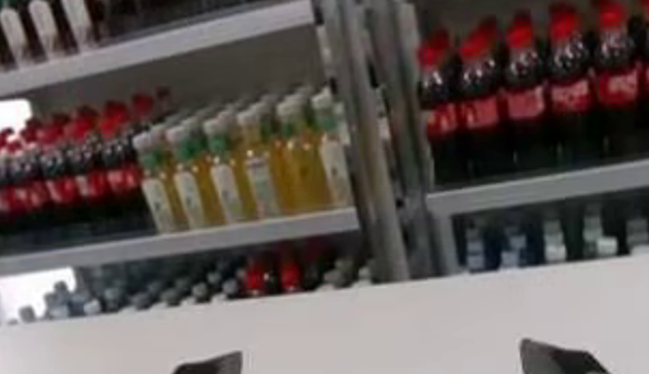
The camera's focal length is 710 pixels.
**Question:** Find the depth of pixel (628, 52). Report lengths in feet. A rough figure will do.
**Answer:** 3 feet.

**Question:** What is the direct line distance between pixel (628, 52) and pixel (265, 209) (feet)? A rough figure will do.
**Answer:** 2 feet.

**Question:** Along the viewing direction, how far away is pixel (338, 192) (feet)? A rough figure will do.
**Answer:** 4 feet.

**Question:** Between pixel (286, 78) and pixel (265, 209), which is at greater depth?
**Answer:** Pixel (286, 78).

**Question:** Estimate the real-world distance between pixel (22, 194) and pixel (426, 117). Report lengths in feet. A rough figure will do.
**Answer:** 3 feet.

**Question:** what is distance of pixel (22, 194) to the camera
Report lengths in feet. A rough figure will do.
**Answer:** 5 feet.

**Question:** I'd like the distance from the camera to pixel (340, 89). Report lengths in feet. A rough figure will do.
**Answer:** 4 feet.

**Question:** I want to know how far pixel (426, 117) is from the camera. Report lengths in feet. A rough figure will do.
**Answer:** 4 feet.

